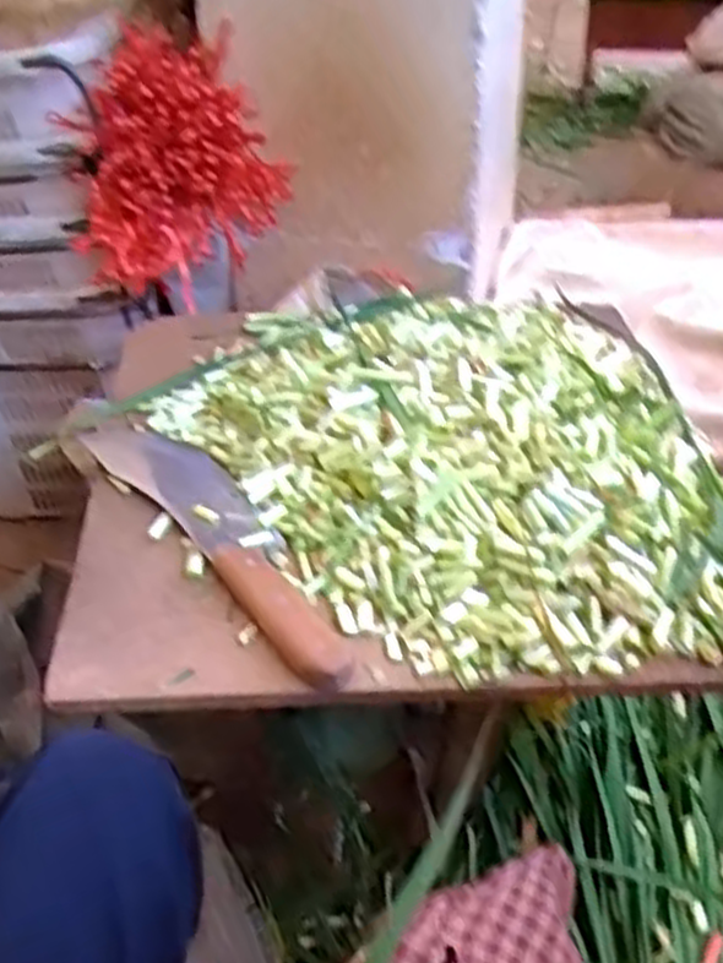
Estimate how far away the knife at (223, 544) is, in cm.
67.0
